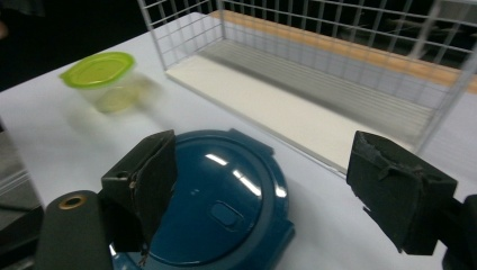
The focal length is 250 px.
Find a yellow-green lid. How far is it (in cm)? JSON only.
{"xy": [98, 70], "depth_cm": 37.8}
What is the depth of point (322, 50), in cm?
47.2
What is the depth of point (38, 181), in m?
0.308
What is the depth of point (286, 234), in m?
0.172
